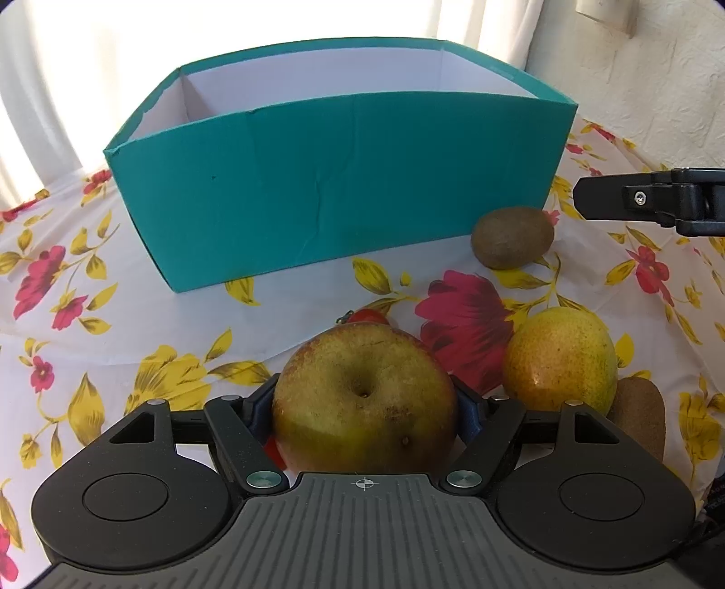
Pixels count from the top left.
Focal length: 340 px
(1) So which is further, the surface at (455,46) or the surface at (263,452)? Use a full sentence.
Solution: Ranking the surface at (455,46) and the surface at (263,452) by depth, the farther comes out as the surface at (455,46).
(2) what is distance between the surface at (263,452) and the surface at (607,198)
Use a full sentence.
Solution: The straight-line distance between the surface at (263,452) and the surface at (607,198) is 14.9 cm.
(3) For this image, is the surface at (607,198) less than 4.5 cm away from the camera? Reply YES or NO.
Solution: NO.
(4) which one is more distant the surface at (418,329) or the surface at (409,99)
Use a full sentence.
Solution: Between the surface at (418,329) and the surface at (409,99), the greater distance from the camera belongs to the surface at (418,329).
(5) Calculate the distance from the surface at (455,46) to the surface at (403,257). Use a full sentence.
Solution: In the real scene, the surface at (455,46) and the surface at (403,257) are separated by 24.9 cm, point to point.
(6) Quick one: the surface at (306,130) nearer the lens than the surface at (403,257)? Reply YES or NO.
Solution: YES.
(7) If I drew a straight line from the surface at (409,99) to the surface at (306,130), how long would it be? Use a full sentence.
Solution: The distance of the surface at (409,99) from the surface at (306,130) is about 5.2 cm.
